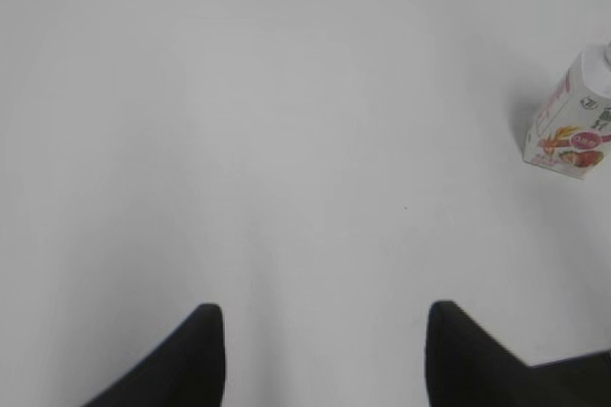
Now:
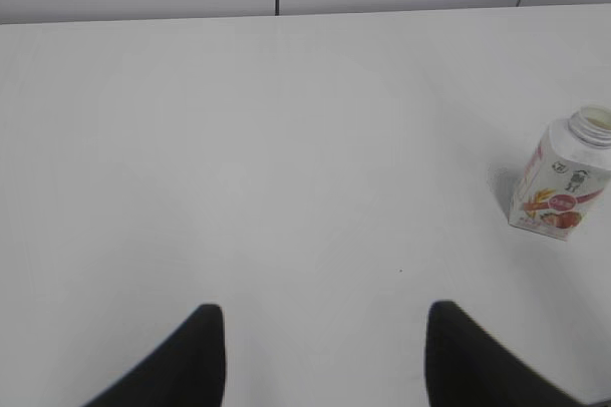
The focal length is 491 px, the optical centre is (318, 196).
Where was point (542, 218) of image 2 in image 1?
[560, 155]
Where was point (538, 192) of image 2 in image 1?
[560, 129]
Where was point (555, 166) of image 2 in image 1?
[583, 102]
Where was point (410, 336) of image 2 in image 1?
[409, 282]
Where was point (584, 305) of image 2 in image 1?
[596, 250]
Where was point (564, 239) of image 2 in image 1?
[580, 177]
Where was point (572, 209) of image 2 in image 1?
[595, 147]
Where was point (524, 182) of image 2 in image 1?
[544, 117]
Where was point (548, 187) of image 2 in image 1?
[572, 124]
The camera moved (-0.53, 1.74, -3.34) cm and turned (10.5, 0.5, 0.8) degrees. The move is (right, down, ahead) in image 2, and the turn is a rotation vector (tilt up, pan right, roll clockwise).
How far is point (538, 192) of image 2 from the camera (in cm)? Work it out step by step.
Same point in image 1: (560, 129)
Lens distortion: small
With the camera's turn undone = (560, 129) rotated by (-10.5, -0.5, -0.8) degrees = (552, 216)
Disparity in y = 216 - 192 = 24 px
Pixels from centre = 216 - 196 = 20 px
Depth = (focal length × move down - pixels from centre × move ahead) / disparity = (491 × 1.74 - 20 × (-3.34)) / 24 = (854.34 - (-66.8)) / 24 = 921.14 / 24 = 38.4 cm
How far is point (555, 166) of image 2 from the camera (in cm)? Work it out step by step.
Same point in image 1: (583, 102)
Lens distortion: small
With the camera's turn undone = (583, 102) rotated by (-10.5, -0.5, -0.8) degrees = (572, 190)
Disparity in y = 190 - 166 = 24 px
Pixels from centre = 190 - 196 = -6 px
Depth = (focal length × move down - pixels from centre × move ahead) / disparity = (491 × 1.74 - (-6) × (-3.34)) / 24 = (854.34 - 20.04) / 24 = 834.3 / 24 = 34.8 cm
